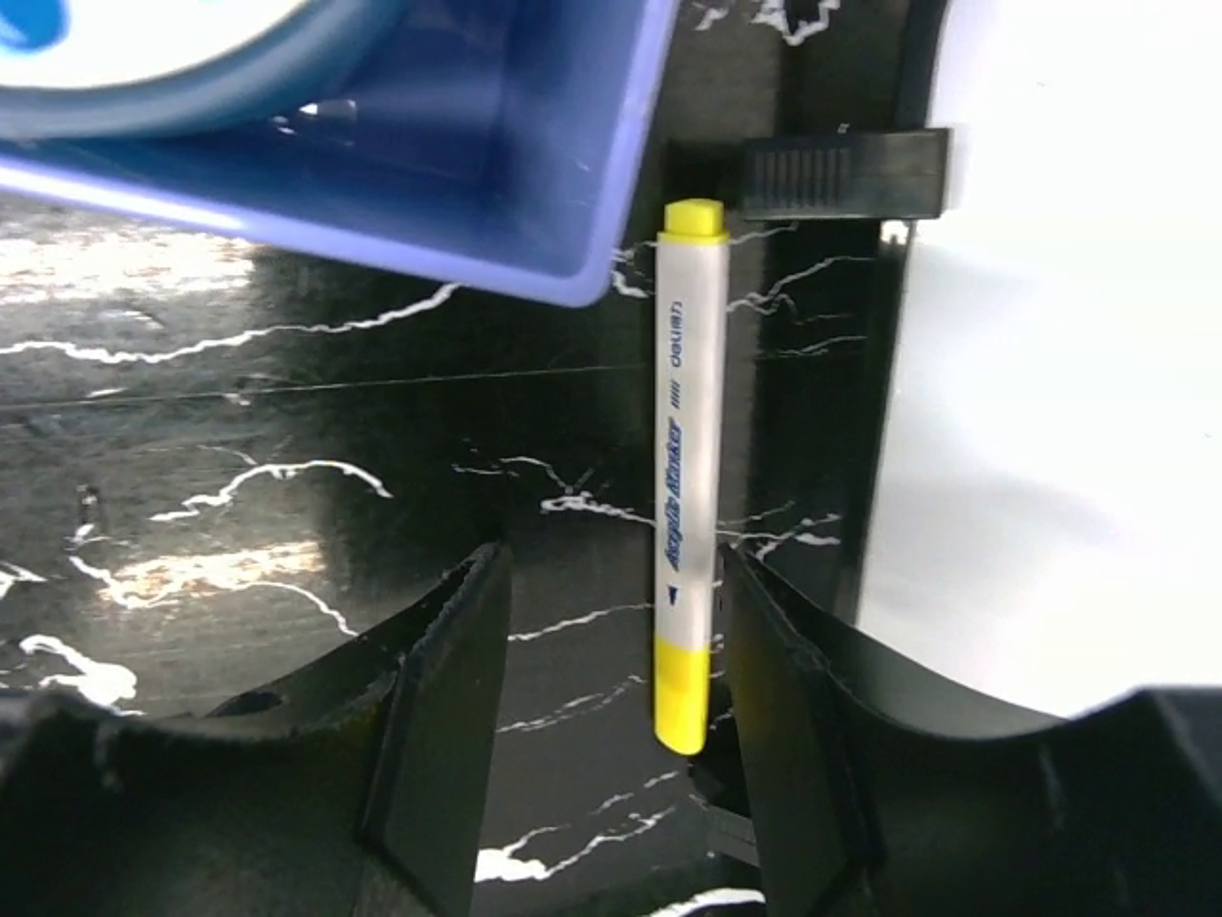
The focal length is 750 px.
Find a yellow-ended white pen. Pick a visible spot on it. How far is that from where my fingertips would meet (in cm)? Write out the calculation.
Where the fingertips would meet: pixel (609, 564), depth: about 14.9 cm
Yellow-ended white pen: pixel (694, 243), depth: about 13.0 cm
Forward = object depth - fingertip depth = 13.0 - 14.9 = -1.9 cm
Right of the fingertips: about 1.5 cm
Down from the fingertips: about -5.8 cm
Distance = sqrt(forward^2 + right^2 + down^2) = sqrt((-1.9)^2 + 1.5^2 + (-5.8)^2) = 6.3 cm
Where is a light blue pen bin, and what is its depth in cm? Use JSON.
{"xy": [472, 161], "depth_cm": 12.1}
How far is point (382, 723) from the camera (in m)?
0.075
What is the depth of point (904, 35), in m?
0.119
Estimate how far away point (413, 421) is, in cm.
13.8
